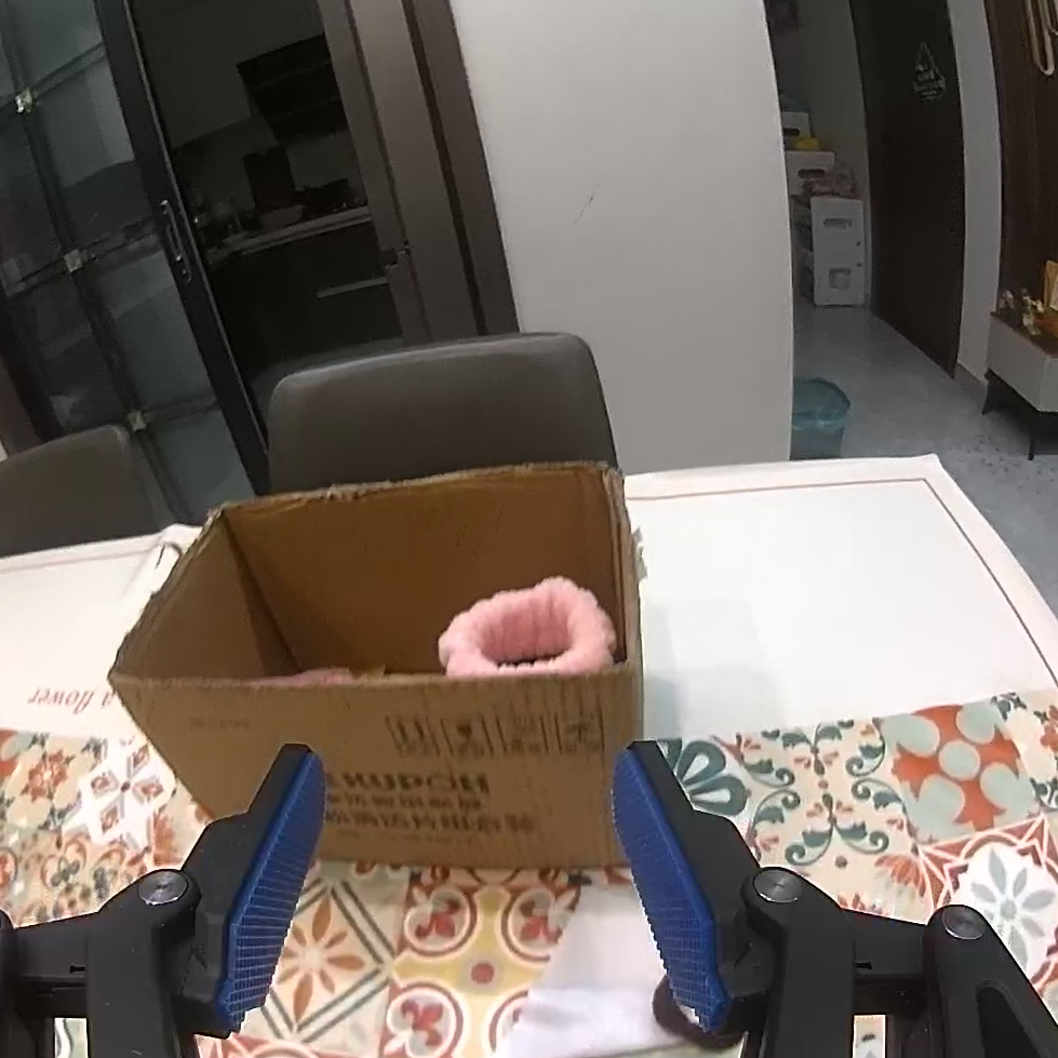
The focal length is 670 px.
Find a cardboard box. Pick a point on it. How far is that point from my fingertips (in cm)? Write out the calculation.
Where the fingertips would meet: pixel (473, 766), depth ~ 12.9 cm
Cardboard box: pixel (392, 758), depth ~ 26.0 cm
Forward = object depth - fingertip depth = 26.0 - 12.9 = 13.1 cm
Right of the fingertips ~ -3.1 cm
Down from the fingertips ~ 3.4 cm
Distance = sqrt(forward**2 + right**2 + down**2) = sqrt(13.1**2 + (-3.1)**2 + 3.4**2) = 13.9 cm
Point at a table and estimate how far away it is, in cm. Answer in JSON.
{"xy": [834, 583], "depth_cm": 43.1}
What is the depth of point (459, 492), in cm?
34.6
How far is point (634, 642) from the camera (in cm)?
22.4
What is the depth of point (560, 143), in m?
1.050
